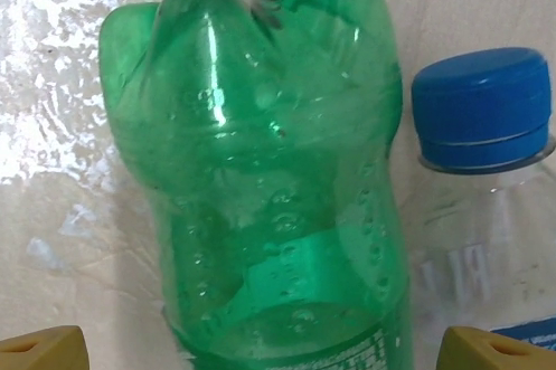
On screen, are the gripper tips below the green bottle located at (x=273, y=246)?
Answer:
Yes.
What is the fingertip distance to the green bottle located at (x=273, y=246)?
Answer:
2.4 centimeters away.
